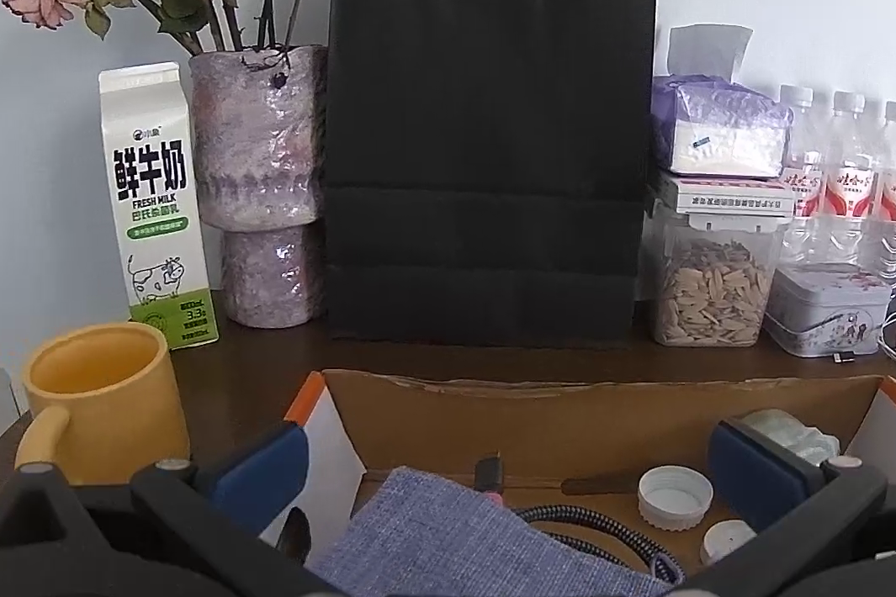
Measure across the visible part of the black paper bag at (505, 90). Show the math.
True size ≈ 24.8 cm
Edges: (328, 83), (649, 97)
Size in pixels = √((649 − 328)² + (97 − 83)²) = 321 px
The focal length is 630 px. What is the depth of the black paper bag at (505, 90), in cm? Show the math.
Depth = focal length × true size ÷ size in pixels = 630 × 24.8 ÷ 321 = 48.7 cm
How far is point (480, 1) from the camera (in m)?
0.45
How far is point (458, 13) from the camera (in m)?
0.46
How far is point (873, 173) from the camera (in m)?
0.55
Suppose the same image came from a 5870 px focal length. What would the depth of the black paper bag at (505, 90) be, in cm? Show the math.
Depth = focal length × true size ÷ size in pixels = 5870 × 24.8 ÷ 321 = 453.5 cm
